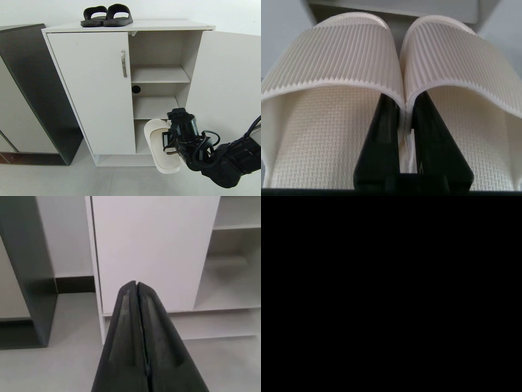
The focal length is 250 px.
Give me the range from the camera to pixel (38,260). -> 32.9 inches.
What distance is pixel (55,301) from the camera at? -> Close to 39.9 inches.
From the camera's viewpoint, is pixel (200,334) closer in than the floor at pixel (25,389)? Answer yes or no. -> no
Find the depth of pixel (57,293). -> Its depth is about 41.9 inches.
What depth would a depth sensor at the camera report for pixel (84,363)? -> It's roughly 32.1 inches from the lens.
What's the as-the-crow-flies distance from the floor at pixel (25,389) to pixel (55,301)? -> It comes to 14.9 inches.
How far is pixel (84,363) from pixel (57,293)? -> I get 15.0 inches.
